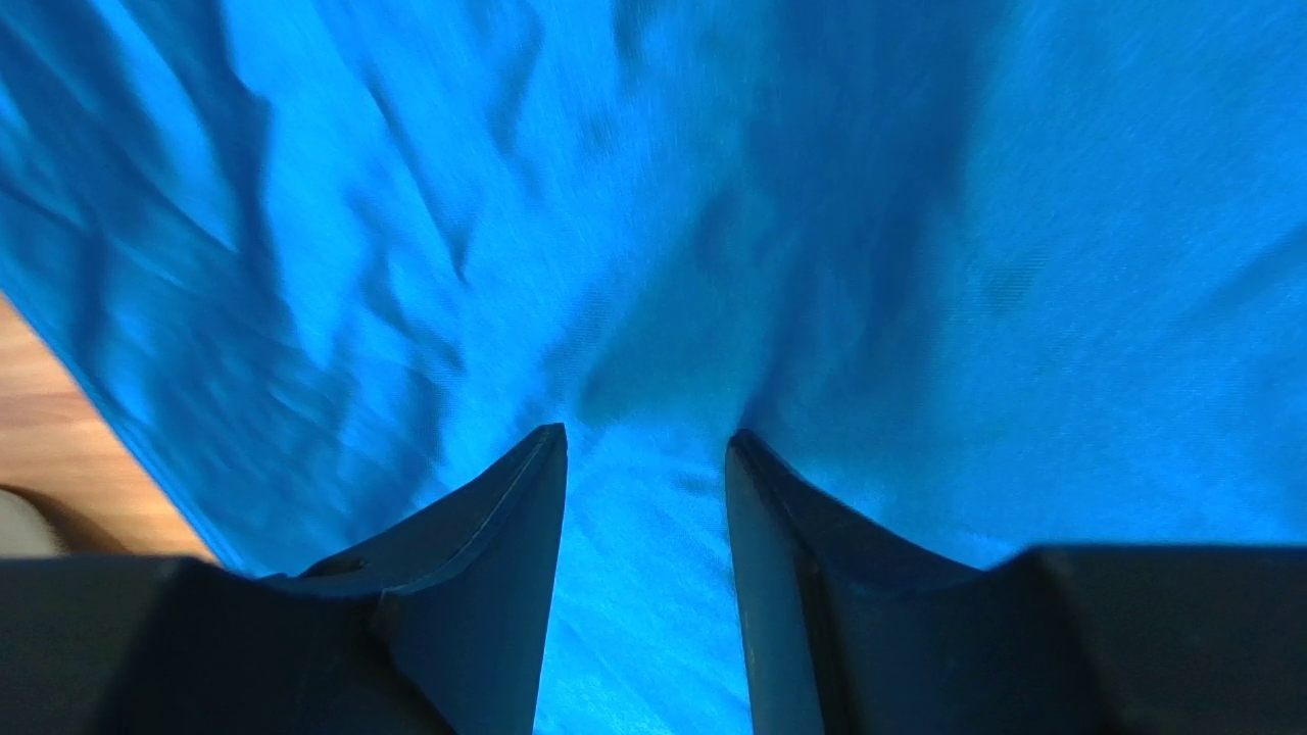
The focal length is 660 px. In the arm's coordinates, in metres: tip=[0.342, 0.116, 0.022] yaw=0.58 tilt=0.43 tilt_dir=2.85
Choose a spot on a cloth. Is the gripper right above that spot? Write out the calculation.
Cloth: at (896, 231)
Where the gripper would land: (653, 418)
Offset right in the image ≈ 0.046 m
Offset up in the image ≈ 0.052 m
Image right, in the arm's axes = (cos(yaw), sin(yaw)) = (cos(0.58), sin(0.58)) = (0.836, 0.548)
Image up, in the arm's axes = (-sin(yaw), cos(yaw)) = (-0.548, 0.836)
Move = offset right × image right + offset up × image up = 0.046 × (0.836, 0.548) + 0.052 × (-0.548, 0.836) = (0.010, 0.069) m
Goal = tip + move = (0.342, 0.116) + (0.010, 0.069) = (0.352, 0.185) m
Distance to move = √(0.010² + 0.069²) = 0.070 m
Lined up (within 0.02 m)? 0.070 ≥ 0.02, so no
